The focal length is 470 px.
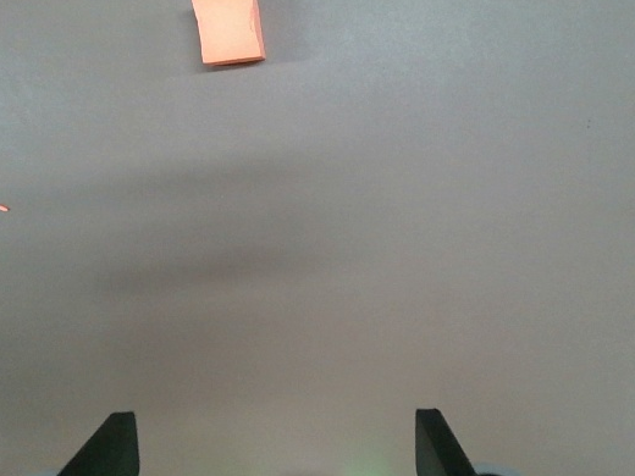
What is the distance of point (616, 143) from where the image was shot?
1.788 feet

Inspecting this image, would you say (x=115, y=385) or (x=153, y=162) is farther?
(x=115, y=385)

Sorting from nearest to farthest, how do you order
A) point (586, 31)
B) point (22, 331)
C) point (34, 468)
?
point (586, 31), point (22, 331), point (34, 468)

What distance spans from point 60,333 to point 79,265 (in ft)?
0.34

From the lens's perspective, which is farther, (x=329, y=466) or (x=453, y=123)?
(x=329, y=466)

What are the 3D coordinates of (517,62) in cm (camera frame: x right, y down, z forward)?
(21.8, -19.1, 52.0)

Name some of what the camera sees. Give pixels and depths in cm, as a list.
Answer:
- tiny orange crumb (1, 206): 56.0 cm
- orange block (228, 25): 45.7 cm

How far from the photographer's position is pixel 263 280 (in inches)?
23.18

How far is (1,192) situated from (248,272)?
0.31 m

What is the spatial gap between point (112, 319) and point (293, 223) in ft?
0.88

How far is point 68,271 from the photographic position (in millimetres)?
584

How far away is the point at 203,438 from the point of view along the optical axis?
0.65m

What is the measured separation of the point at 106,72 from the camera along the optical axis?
519 mm

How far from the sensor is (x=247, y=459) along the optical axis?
2.181 feet

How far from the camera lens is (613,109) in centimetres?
53.5

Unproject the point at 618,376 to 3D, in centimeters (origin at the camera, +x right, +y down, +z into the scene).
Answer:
(40.2, 18.5, 63.1)

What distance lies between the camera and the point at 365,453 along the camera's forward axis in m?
0.66

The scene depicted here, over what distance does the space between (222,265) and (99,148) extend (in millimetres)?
198
